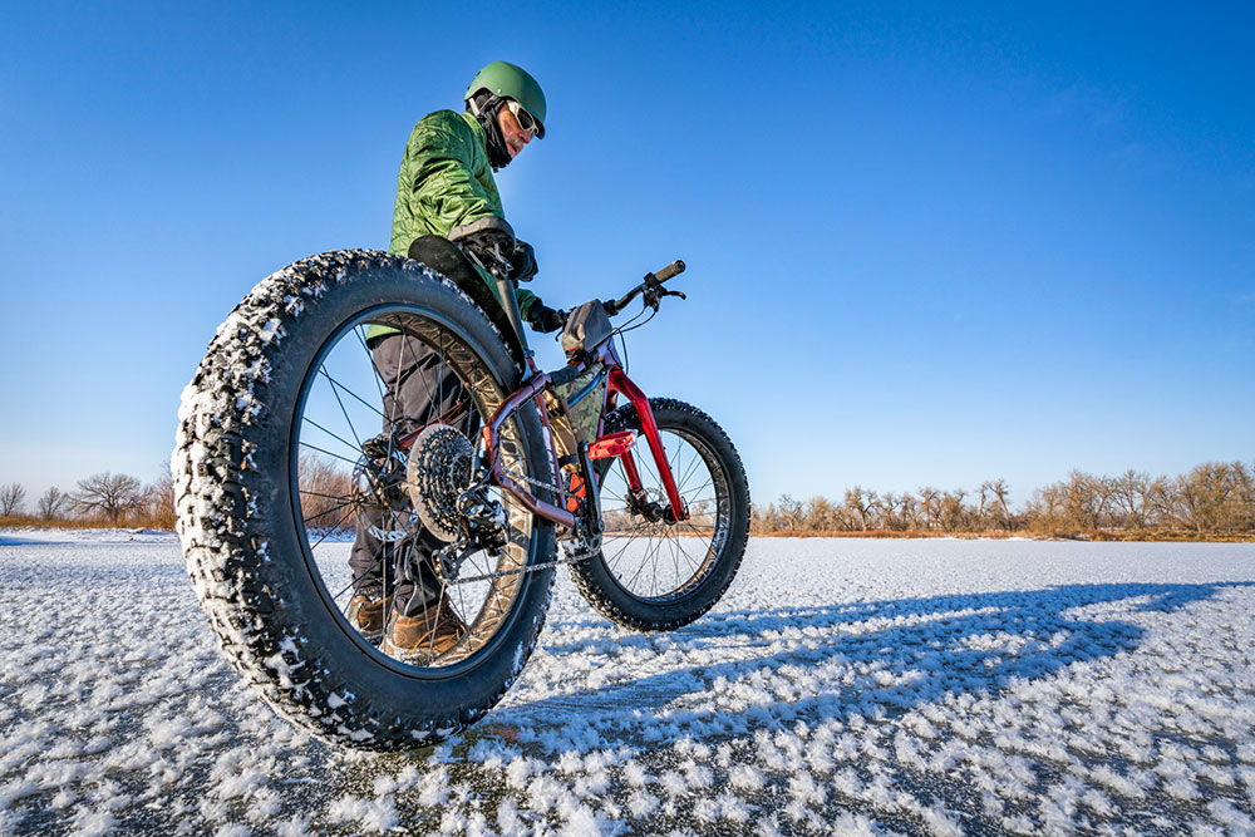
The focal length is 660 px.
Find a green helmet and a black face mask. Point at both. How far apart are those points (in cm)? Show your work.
Green helmet: at (511, 89), depth ≈ 226.0 cm
Black face mask: at (493, 132), depth ≈ 232.5 cm
Gap in the image plane ≈ 13.9 cm
Depth gap = 232.5 - 226.0 = 6.5 cm
Straight-line distance = sqrt(gap in the image plane^2 + depth gap^2) = sqrt(13.9^2 + 6.5^2) = 15.3 cm
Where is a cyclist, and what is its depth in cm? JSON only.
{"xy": [409, 363], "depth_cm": 184.4}
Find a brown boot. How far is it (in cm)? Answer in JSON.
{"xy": [426, 633], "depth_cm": 165.7}
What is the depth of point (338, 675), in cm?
103.8
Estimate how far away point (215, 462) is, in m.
0.997
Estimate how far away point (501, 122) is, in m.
2.321
